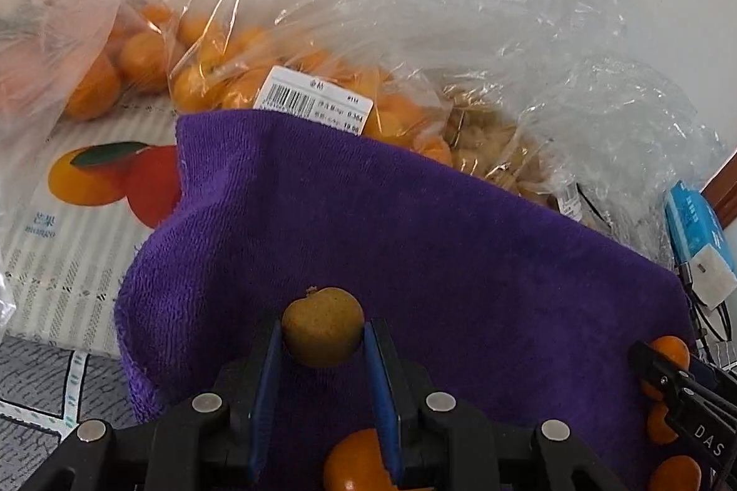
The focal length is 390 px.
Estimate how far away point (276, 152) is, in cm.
15.1
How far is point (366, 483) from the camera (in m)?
0.093
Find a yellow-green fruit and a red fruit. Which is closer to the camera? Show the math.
Yellow-green fruit: pixel (322, 326), depth ≈ 12.0 cm
Red fruit: pixel (152, 185), depth ≈ 16.9 cm
Depths: 12.0 < 16.9
Closer: yellow-green fruit
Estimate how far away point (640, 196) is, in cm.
27.0
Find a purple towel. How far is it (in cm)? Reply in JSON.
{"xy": [520, 309], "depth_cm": 17.9}
